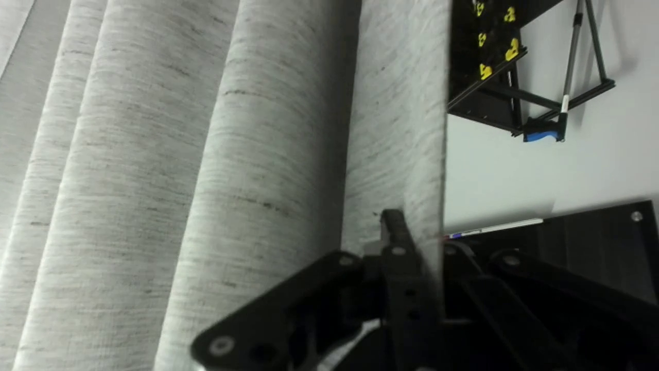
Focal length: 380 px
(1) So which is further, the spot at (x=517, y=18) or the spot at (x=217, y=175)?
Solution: The spot at (x=517, y=18).
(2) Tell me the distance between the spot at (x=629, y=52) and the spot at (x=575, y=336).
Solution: About 1.345 meters.
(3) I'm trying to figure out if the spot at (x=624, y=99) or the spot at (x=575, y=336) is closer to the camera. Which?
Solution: The spot at (x=575, y=336).
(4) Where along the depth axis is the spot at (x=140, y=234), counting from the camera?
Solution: About 0.246 meters.
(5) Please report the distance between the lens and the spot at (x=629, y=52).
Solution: About 1.098 meters.
